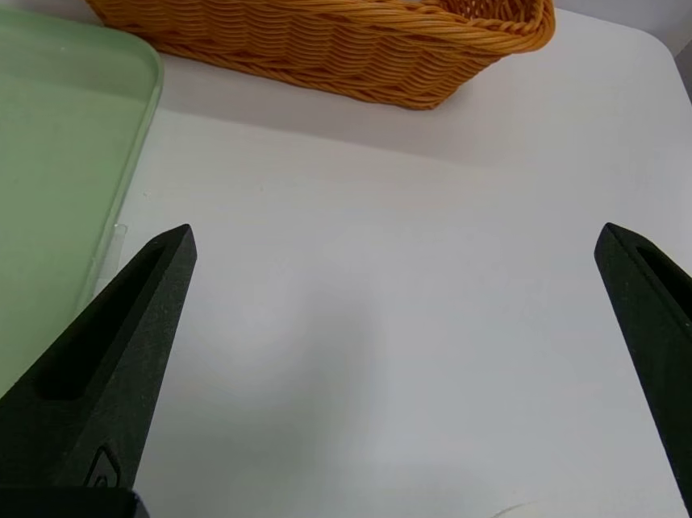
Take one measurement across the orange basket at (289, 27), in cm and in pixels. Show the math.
Real span ≈ 23.6 cm
Edges: (146, 39), (548, 39)
Span in pixels = 548 - 146 = 402 px
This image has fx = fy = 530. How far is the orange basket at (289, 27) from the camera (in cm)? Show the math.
Depth = focal length · real span / span in pixels = 530 · 23.6 / 402 = 31.1 cm
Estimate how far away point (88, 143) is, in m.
0.283
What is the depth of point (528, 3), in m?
0.299
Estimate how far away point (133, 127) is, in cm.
29.5
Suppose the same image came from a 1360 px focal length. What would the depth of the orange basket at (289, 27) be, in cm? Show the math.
Depth = focal length · real span / span in pixels = 1360 · 23.6 / 402 = 79.8 cm
